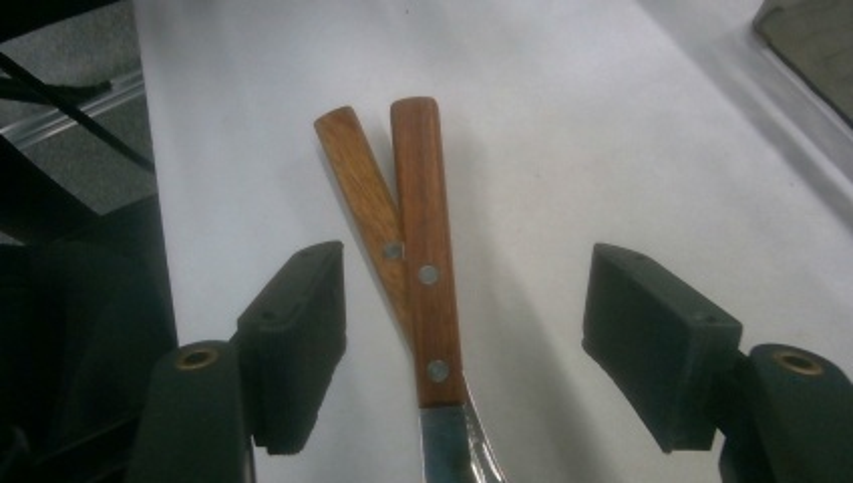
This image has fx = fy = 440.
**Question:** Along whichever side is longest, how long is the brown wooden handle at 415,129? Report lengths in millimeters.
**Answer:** approx. 95 millimetres

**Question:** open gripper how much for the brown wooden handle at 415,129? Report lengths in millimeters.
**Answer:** approx. 13 millimetres

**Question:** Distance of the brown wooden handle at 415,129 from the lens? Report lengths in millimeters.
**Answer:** approx. 143 millimetres

